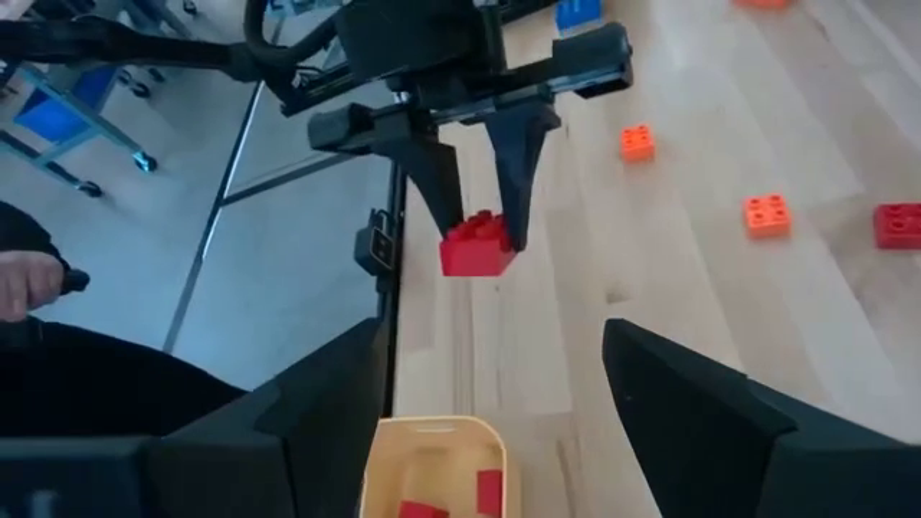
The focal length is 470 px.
Input: Looking at the image, are the gripper's fingertips to the left or to the right of the red block located at x=897, y=217?
Output: Left.
Input: With the gripper camera fixed, should the orange block located at x=769, y=220 be shifted right or left to centre it horizontally?
Output: Left.
Input: Would 70 cm of travel straight ahead put the fingertips further forward than the orange block located at x=769, y=220? Return a boolean.
Output: True
Input: Would the fingertips overshoot the red block located at x=897, y=217 if the gripper advanced 70 cm? Return a boolean.
Output: True
